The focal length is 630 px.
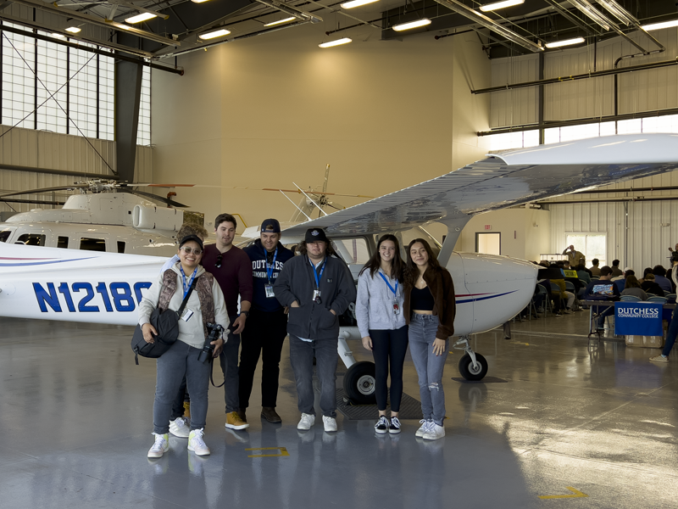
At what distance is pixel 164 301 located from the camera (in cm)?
388

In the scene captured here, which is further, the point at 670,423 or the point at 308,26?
the point at 308,26

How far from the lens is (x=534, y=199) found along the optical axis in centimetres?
547

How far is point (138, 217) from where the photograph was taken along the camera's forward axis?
12.0 m

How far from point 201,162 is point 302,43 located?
16.7 ft

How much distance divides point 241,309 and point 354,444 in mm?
1220

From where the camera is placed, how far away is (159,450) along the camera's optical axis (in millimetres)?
3988

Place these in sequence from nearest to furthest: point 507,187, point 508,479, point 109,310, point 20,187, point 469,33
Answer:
point 508,479, point 507,187, point 109,310, point 20,187, point 469,33

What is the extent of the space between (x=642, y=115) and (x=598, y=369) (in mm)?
16693

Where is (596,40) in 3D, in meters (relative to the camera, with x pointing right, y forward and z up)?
(8.90, 22.03, 7.41)

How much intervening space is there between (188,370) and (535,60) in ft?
74.1

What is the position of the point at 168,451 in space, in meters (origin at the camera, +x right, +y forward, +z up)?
(-1.12, 4.11, -1.29)

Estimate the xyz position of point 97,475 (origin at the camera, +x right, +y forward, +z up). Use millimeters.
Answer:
(-1418, 3679, -1299)

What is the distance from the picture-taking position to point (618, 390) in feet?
20.4

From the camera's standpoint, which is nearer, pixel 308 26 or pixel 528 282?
pixel 528 282

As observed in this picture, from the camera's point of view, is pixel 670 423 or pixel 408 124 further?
pixel 408 124

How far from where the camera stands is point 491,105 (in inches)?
946

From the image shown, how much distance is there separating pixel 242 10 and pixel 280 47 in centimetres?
343

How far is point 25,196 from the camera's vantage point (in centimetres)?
1861

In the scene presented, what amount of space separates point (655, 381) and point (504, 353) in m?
2.22

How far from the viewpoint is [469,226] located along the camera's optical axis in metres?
22.8

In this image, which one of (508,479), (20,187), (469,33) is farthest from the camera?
(469,33)

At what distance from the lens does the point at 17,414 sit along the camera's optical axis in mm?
5050
